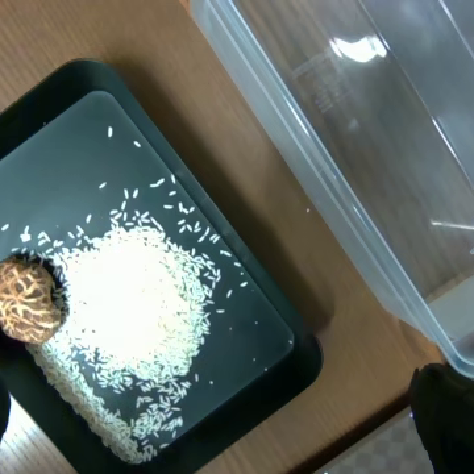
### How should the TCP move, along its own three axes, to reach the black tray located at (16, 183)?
left 5.6in, then down 1.2in, then forward 8.9in

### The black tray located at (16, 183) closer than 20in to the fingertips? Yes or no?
yes

